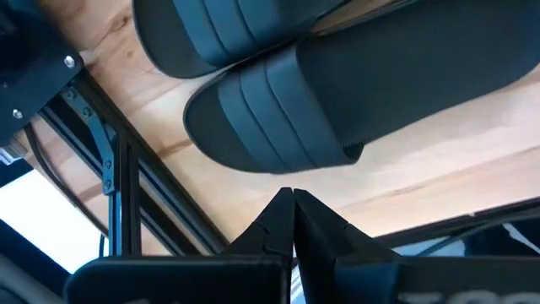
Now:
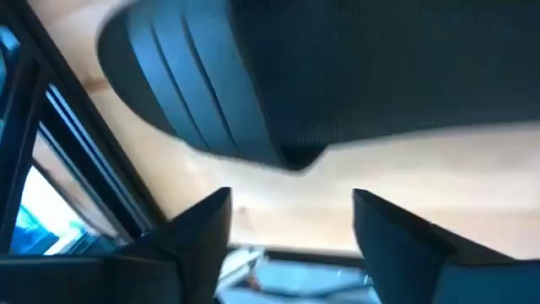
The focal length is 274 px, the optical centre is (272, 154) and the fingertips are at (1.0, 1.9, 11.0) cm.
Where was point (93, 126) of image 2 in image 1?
[171, 183]
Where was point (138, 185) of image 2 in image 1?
[206, 220]
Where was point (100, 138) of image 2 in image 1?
[177, 192]
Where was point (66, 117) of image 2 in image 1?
[153, 185]
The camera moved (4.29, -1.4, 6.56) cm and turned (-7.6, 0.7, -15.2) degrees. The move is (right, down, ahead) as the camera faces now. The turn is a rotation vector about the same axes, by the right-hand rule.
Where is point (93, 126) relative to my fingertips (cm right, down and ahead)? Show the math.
Match in image 1: (171, 183)
Lens distortion: small
With the camera's turn undone = (171, 183) rotated by (7.6, -0.7, 15.2) degrees = (168, 119)
Shift in x = 168 - 93 = 75 px
Pixels from centre = 168 - 272 = -104 px
Depth = (focal length * move right - pixels from centre * move ahead) / shift = (274 * 4.29 - (-104) * 6.56) / 75 = (1175.46 - (-682.24)) / 75 = 1857.7 / 75 = 24.8 cm
Right of the camera ~ -16.4 cm
Down from the camera ~ -2.6 cm
From the fingertips = (right, down, depth) - fingertips = (-16.4, -2.6, 24.8) - (1.0, 1.9, 11.0) = (-17.4, -4.5, 13.8) cm
Would closing now pinch that exact spot? no
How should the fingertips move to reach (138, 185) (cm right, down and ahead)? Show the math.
Match in image 1: (206, 220)
Lens distortion: small
With the camera's turn undone = (206, 220) rotated by (7.6, -0.7, 15.2) degrees = (194, 164)
Shift in x = 194 - 138 = 56 px
Pixels from centre = 194 - 272 = -78 px
Depth = (focal length * move right - pixels from centre * move ahead) / shift = (274 * 4.29 - (-78) * 6.56) / 56 = (1175.46 - (-511.68)) / 56 = 1687.14 / 56 = 30.1 cm
Right of the camera = (x - centre x) * depth / focal length = (138 - 272) * 30.1 / 274 = -14.7 cm
Down from the camera = (y - centre y) * depth / focal length = (185 - 154) * 30.1 / 274 = 3.4 cm
From the fingertips = (right, down, depth) - fingertips = (-14.7, 3.4, 30.1) - (1.0, 1.9, 11.0) = (-15.7, 1.5, 19.1) cm
Would closing now pinch that exact spot? no
